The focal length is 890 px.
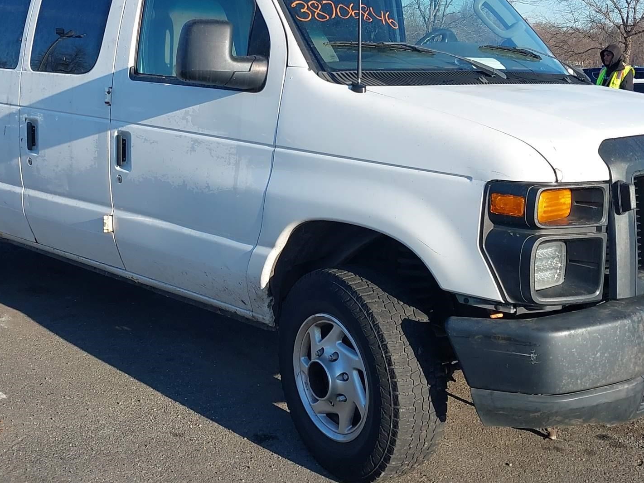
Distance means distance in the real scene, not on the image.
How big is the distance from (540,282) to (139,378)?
2435mm

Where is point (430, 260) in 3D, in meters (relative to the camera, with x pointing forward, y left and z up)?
(3.21, -0.38, -0.06)

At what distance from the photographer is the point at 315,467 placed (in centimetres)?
380

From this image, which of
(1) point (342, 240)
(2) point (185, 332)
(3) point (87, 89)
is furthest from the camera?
(2) point (185, 332)

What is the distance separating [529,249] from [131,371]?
258 centimetres

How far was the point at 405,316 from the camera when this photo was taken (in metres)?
3.41

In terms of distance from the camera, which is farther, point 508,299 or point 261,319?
point 261,319

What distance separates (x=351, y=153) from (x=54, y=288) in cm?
359

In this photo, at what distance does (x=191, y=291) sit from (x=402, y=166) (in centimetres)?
144

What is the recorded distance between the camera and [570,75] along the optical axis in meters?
4.45

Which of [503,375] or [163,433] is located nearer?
[503,375]

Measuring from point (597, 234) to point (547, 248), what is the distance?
0.19m

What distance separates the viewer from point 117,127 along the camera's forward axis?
437 cm

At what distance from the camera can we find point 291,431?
415cm

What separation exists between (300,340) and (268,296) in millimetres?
263

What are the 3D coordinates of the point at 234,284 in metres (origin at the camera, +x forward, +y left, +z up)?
(3.96, 0.39, -0.19)

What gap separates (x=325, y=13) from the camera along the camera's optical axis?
152 inches

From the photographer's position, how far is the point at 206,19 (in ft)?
12.5

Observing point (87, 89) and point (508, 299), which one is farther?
point (87, 89)

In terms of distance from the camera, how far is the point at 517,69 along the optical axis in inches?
164

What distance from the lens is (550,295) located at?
3.10m

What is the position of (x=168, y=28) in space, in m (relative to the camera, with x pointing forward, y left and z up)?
(4.22, 0.74, 1.03)

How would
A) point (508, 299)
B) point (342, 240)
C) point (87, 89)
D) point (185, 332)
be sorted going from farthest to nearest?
1. point (185, 332)
2. point (87, 89)
3. point (342, 240)
4. point (508, 299)
